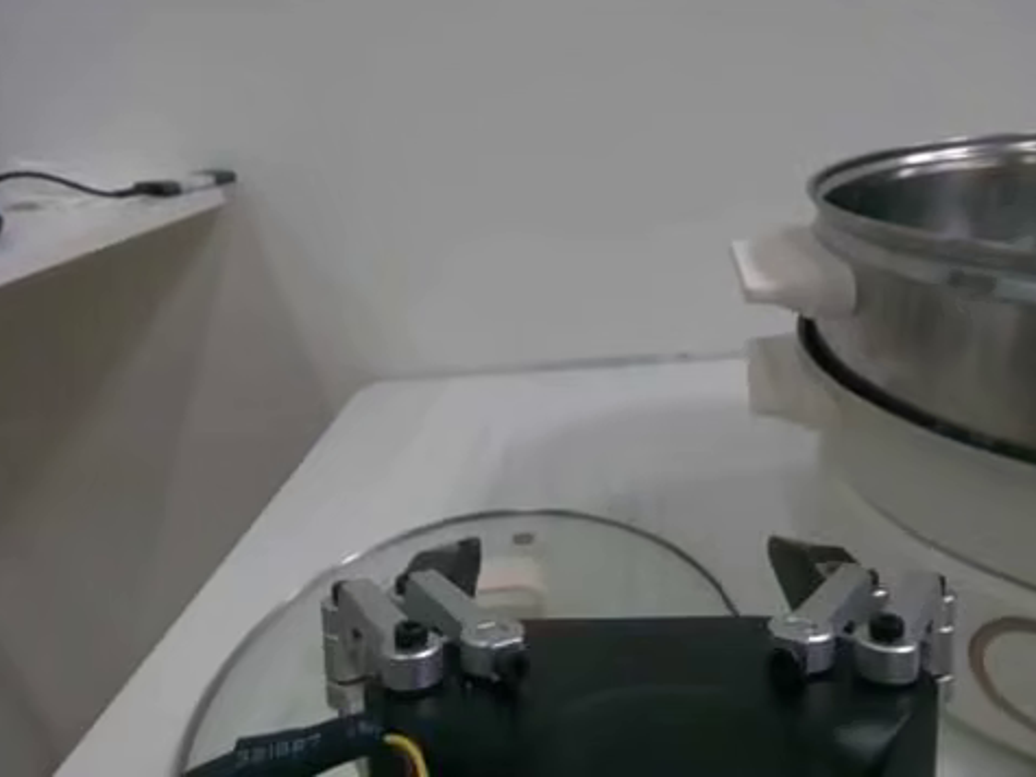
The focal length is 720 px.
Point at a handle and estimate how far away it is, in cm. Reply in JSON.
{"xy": [792, 276], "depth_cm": 30.0}
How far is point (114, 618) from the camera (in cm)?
88.8
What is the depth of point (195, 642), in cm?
41.8
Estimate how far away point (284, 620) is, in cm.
42.4
